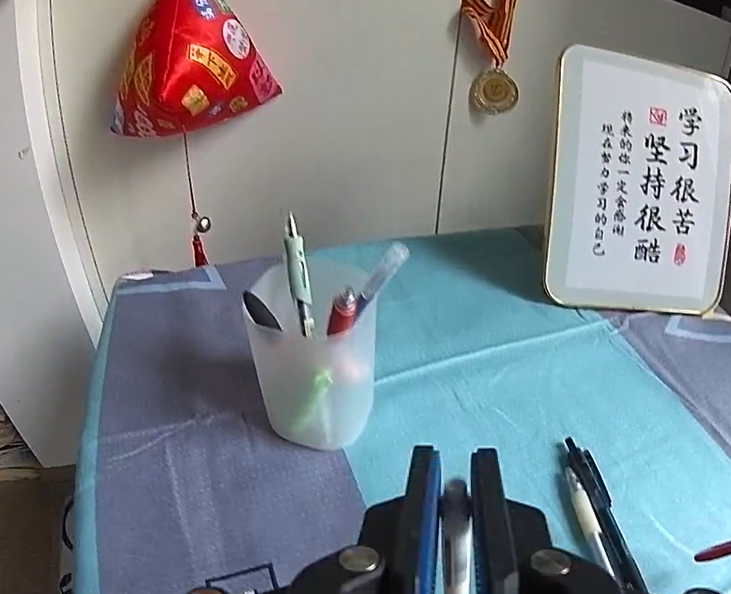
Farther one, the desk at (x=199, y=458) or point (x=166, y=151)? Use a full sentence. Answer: Comparing how far the desk at (x=199, y=458) and point (x=166, y=151) are from the camera, the farther is point (x=166, y=151).
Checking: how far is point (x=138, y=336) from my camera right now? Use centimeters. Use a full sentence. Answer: From the lens, point (x=138, y=336) is about 38.9 cm away.
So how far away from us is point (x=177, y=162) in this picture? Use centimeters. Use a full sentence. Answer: The distance from the camera to point (x=177, y=162) is 60.8 cm.
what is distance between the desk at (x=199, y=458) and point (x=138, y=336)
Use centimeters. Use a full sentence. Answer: The real-world distance between the desk at (x=199, y=458) and point (x=138, y=336) is approximately 14.4 cm.
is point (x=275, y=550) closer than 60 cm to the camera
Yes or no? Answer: Yes
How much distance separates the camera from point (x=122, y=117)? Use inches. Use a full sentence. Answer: The range from the camera to point (x=122, y=117) is 19.9 in.
